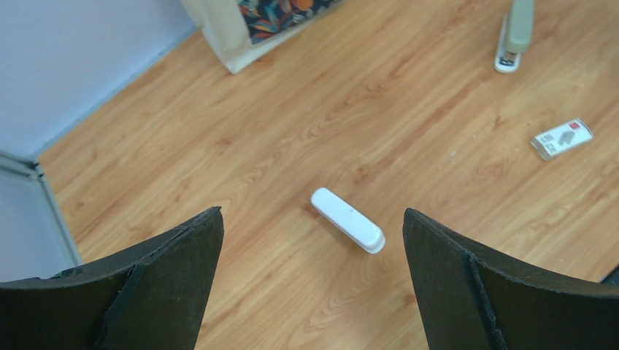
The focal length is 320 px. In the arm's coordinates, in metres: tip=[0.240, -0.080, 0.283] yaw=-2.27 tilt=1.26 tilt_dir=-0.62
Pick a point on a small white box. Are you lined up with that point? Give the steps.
Small white box: at (570, 134)
Spot straight below the gripper: (364, 266)
Error right in the picture ≈ 0.261 m
Error up in the picture ≈ 0.151 m
Picture right, in the arm's axes = (cos(yaw), sin(yaw)) = (cos(-2.27), sin(-2.27)) = (-0.644, -0.765)
Picture up, in the arm's axes = (-sin(yaw), cos(yaw)) = (0.765, -0.644)
Move = error right × picture right + error up × picture up = 0.261 × (-0.644, -0.765) + 0.151 × (0.765, -0.644) = (-0.053, -0.297) m
New position = tip + move = (0.240, -0.080) + (-0.053, -0.297) = (0.187, -0.377) m
Length of the move = √((-0.053)² + (-0.297)²) = 0.302 m
Lined up (within 0.02 m)? 0.302 ≥ 0.02, so no
